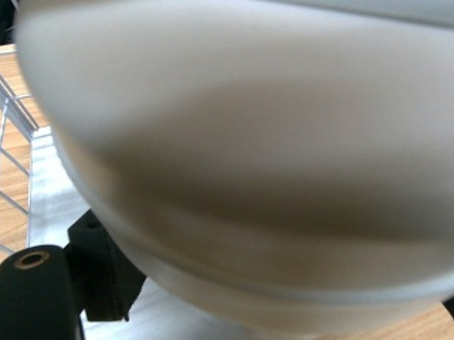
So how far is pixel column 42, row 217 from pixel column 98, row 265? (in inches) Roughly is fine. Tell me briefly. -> Best guess: 4 inches.
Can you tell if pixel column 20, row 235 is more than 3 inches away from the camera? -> yes
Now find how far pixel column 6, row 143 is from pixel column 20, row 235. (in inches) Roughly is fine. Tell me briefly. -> 3 inches or so.
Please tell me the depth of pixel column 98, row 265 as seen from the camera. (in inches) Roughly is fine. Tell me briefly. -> Maybe 3 inches.
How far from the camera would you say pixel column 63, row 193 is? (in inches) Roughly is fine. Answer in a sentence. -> The depth is 6 inches.
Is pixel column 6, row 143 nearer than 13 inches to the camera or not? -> yes
